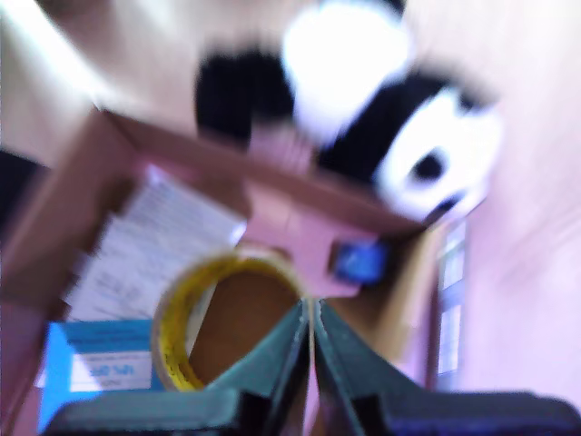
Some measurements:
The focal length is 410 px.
Length of the straight line joining point (421, 296) and point (542, 314), in inches? No need to be exact. Number only.
Answer:
5
Guess how far point (421, 296) is from the lens. In inches, please. No need to be exact. Number only.
Answer:
8
Determine the distance from point (234, 319) to point (468, 193). In inches, please. No need to be exact. Number only.
Answer:
6
Which is more close to camera, point (70, 198) or point (254, 227)?
Answer:
point (70, 198)
